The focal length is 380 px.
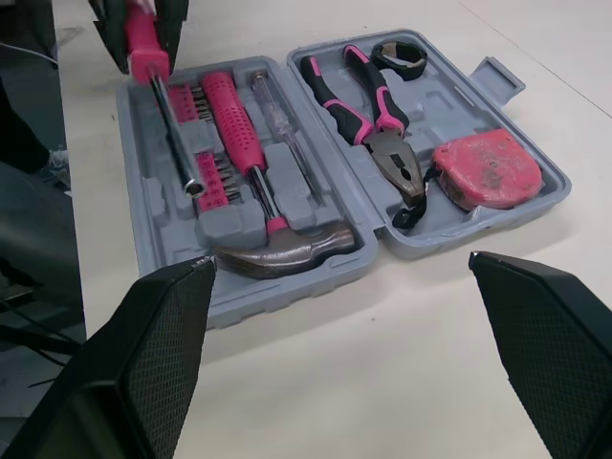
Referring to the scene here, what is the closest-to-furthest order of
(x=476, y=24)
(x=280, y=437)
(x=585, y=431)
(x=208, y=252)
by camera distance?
(x=585, y=431), (x=280, y=437), (x=208, y=252), (x=476, y=24)

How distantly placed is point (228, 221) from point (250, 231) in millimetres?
14

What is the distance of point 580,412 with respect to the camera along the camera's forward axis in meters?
0.062

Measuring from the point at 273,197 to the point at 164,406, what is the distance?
16.6 centimetres

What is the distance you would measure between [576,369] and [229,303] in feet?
0.475

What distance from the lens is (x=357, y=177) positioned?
9.17 inches

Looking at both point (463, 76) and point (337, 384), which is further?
point (463, 76)

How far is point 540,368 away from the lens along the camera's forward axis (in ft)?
0.238

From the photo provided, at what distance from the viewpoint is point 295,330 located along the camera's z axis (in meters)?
0.190

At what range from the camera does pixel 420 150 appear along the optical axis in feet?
0.826

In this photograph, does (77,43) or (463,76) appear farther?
(77,43)

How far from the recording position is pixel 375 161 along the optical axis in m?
0.246

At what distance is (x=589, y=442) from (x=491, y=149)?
0.211m

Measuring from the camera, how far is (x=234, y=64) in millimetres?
291

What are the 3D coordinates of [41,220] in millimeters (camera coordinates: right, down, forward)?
(-241, -6, 335)

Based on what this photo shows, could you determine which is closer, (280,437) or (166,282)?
(166,282)

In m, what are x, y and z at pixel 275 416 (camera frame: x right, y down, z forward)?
(-0.015, 0.084, 0.166)

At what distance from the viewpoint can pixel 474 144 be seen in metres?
0.244

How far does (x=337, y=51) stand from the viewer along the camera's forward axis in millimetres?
312

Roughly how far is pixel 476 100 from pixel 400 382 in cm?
20.8

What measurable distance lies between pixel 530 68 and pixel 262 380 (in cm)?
34.8

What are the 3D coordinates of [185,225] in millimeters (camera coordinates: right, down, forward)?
(-70, -1, 215)

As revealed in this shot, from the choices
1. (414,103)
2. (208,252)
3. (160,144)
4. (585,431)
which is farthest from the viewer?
(414,103)
